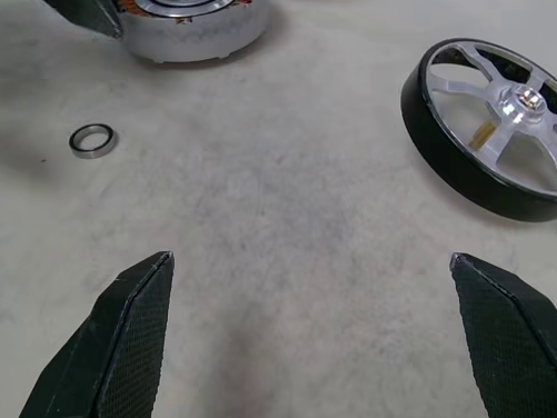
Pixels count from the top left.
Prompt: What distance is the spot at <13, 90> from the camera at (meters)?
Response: Approx. 0.199 m

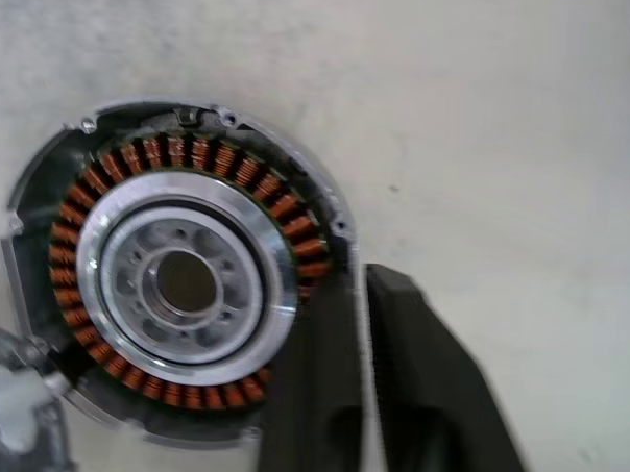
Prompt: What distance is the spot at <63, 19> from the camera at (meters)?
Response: Approx. 0.124 m

